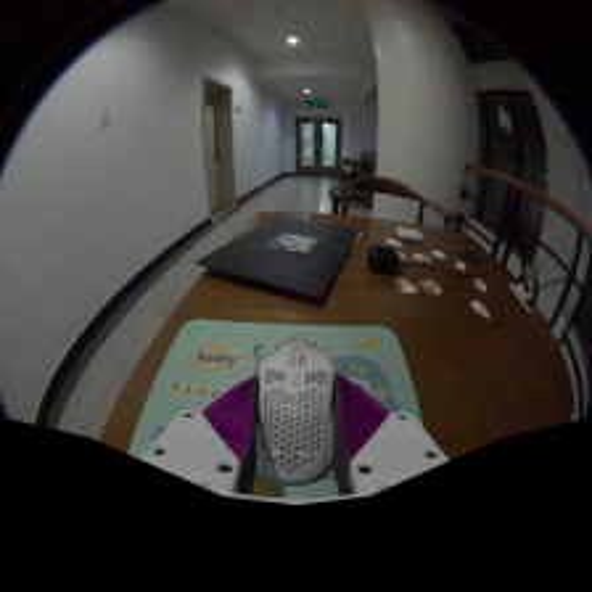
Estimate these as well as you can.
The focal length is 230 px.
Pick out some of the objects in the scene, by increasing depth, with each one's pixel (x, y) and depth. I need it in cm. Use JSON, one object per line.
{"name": "green mouse pad", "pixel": [204, 360], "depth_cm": 22.7}
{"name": "small sticker", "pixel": [405, 286], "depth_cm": 34.8}
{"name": "black cabled device", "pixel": [384, 260], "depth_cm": 36.6}
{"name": "black laptop", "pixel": [299, 257], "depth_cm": 39.8}
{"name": "wooden chair", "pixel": [339, 196], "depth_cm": 92.2}
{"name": "glass double door", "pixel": [318, 141], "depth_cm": 557.7}

